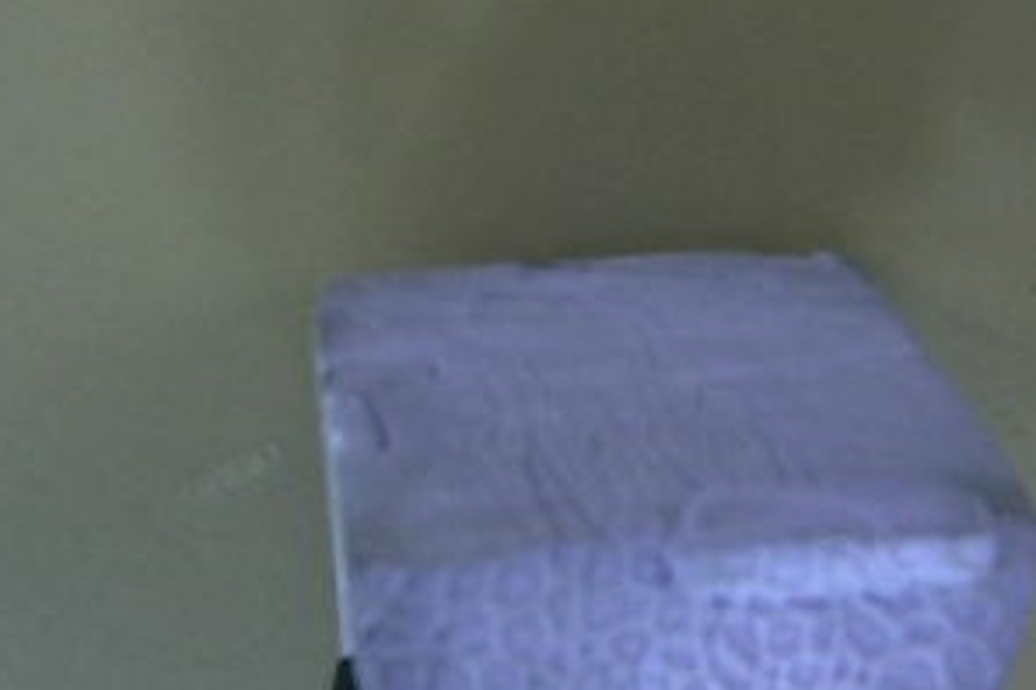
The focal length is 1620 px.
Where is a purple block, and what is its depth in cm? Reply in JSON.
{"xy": [694, 555], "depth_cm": 12.4}
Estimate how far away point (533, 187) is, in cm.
18.6
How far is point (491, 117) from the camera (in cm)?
18.4
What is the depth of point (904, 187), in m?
0.189
